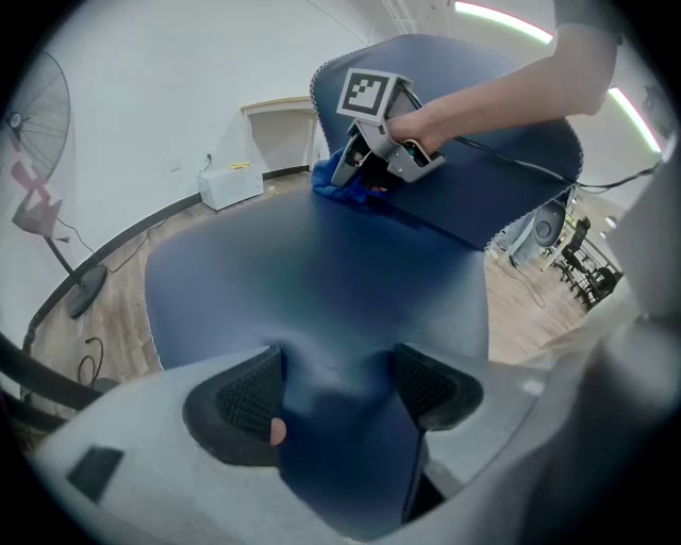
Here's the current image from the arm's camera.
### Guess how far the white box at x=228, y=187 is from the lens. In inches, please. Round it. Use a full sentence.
In this image, the depth of the white box at x=228, y=187 is roughly 38 in.

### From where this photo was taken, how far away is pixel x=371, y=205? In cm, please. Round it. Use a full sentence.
Seen from the camera, pixel x=371, y=205 lies at a depth of 29 cm.

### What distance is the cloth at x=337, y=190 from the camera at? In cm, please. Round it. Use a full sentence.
Seen from the camera, the cloth at x=337, y=190 lies at a depth of 26 cm.

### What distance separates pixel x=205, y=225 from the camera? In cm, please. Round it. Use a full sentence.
From the viewpoint of this photo, pixel x=205, y=225 is 18 cm away.

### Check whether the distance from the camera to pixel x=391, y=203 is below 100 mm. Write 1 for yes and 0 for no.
0

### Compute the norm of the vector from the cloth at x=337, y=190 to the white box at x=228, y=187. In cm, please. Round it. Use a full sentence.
The white box at x=228, y=187 lies at a distance from the cloth at x=337, y=190 of about 117 cm.

